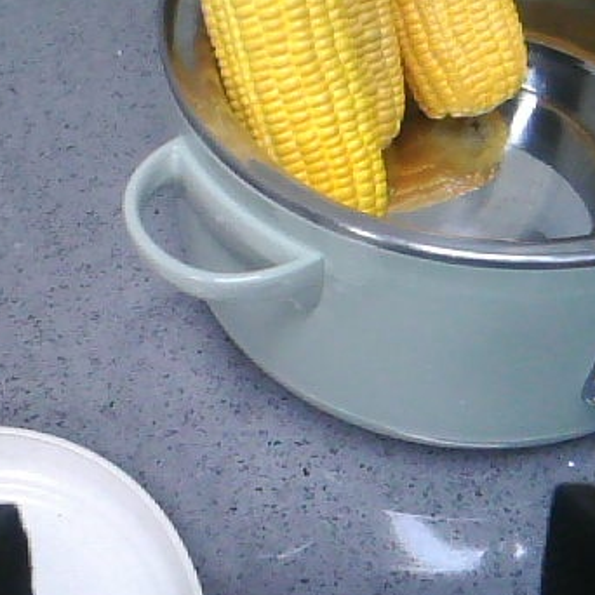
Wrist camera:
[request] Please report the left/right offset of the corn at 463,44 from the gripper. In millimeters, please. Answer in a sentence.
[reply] To line the gripper up with the corn at 463,44, it needs to move 74 mm to the right.
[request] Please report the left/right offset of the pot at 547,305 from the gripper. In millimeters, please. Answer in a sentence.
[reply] To line the gripper up with the pot at 547,305, it needs to move 78 mm to the right.
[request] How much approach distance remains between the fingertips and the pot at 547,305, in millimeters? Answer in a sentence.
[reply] The fingertips would draw even with the pot at 547,305 after a forward move of 137 mm.
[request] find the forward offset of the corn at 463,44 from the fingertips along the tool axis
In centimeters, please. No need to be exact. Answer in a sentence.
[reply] Projected onto the approach axis, the distance from the fingertips to the corn at 463,44 comes to 27 cm.
